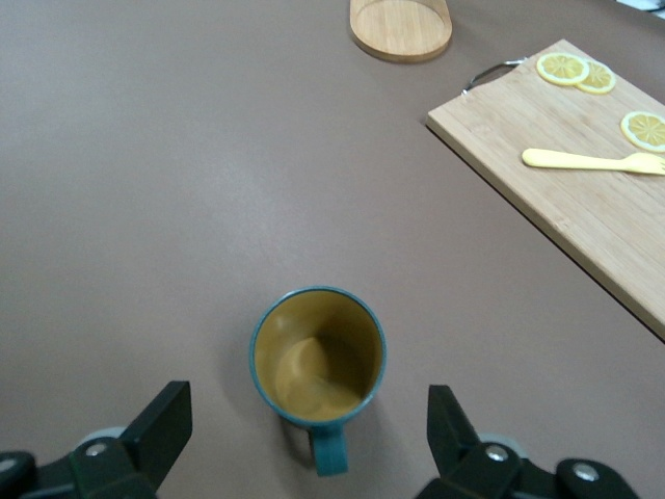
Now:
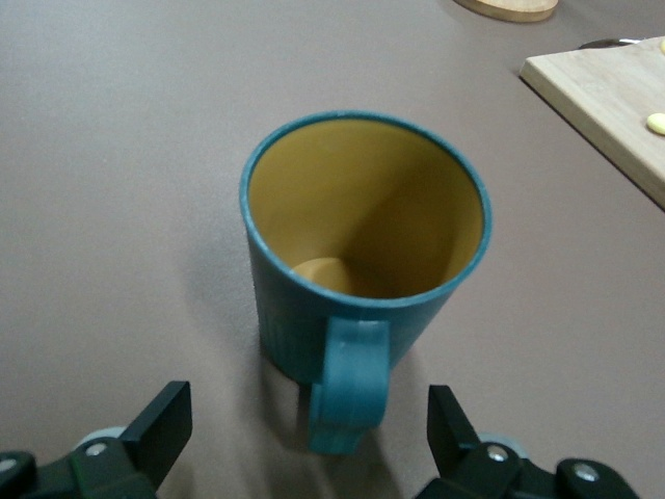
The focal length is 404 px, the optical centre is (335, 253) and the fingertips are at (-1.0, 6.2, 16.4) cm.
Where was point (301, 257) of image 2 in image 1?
[288, 346]
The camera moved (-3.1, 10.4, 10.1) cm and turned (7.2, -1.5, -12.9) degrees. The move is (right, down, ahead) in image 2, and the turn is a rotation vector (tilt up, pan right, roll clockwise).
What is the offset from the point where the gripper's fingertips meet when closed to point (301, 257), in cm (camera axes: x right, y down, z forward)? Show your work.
In image 1: (288, 346)
Lens distortion: small
With the camera's turn undone = (288, 346) rotated by (-7.2, 1.5, 12.9) degrees = (271, 388)
Disparity in y = 388 - 257 = 131 px
Pixels from centre = 388 - 253 = 135 px
Depth = (focal length * move down - pixels from centre * move ahead) / disparity = (404 * 10.4 - 135 * 10.1) / 131 = (4201.6 - 1363.5) / 131 = 2838.1 / 131 = 21.7 cm
Right of the camera = (x - centre x) * depth / focal length = (301 - 335) * 21.7 / 404 = -1.8 cm
Down from the camera = (y - centre y) * depth / focal length = (257 - 253) * 21.7 / 404 = 0.2 cm
From the fingertips = (right, down, depth) - fingertips = (-1.8, 0.2, 21.7) - (-1.0, 6.2, 16.4) = (-0.8, -6.0, 5.3) cm
Would closing now pinch that exact spot? no
